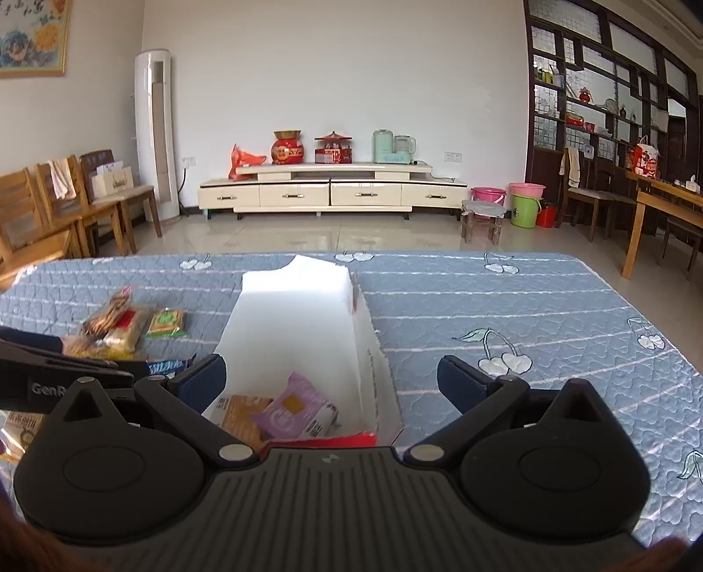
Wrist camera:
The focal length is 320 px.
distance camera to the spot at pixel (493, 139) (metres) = 2.18
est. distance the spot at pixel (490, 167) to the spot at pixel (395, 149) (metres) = 0.79
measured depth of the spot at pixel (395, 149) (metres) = 2.26
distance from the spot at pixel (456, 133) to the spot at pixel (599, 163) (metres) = 1.50
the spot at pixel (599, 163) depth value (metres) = 2.11
